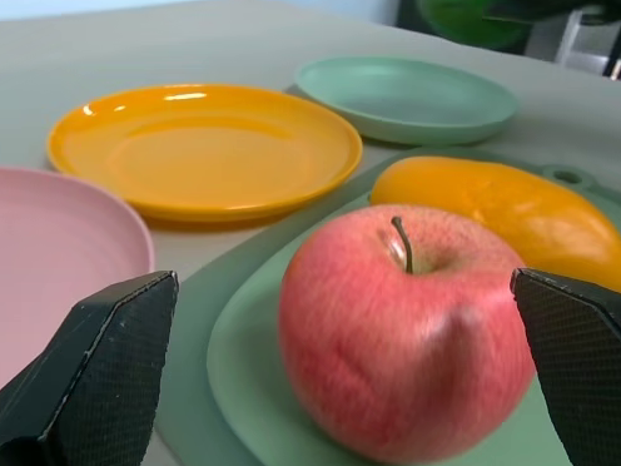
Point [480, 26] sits 30.4cm from the camera.
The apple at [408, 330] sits 11.3cm from the camera.
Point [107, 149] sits 31.0cm from the camera.
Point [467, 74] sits 46.0cm from the camera.
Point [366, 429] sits 11.9cm from the camera.
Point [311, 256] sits 13.6cm from the camera.
